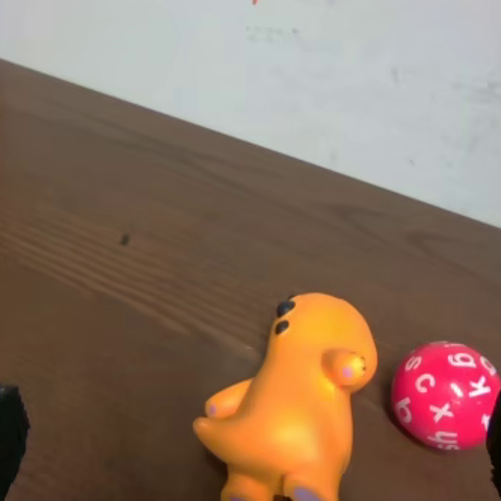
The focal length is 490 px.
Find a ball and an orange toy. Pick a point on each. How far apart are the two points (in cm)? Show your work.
Ball: at (448, 384), depth ≈ 28.2 cm
Orange toy: at (278, 426), depth ≈ 22.1 cm
Offset in the image plane ≈ 10.2 cm
Depth offset = 28.2 - 22.1 = 6.1 cm
Straight-line distance = √(offset in the image plane² + depth offset²) = √(10.2² + 6.1²) = 11.9 cm
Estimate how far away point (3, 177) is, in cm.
44.6
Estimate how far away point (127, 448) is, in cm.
26.1
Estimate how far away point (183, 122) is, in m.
0.637
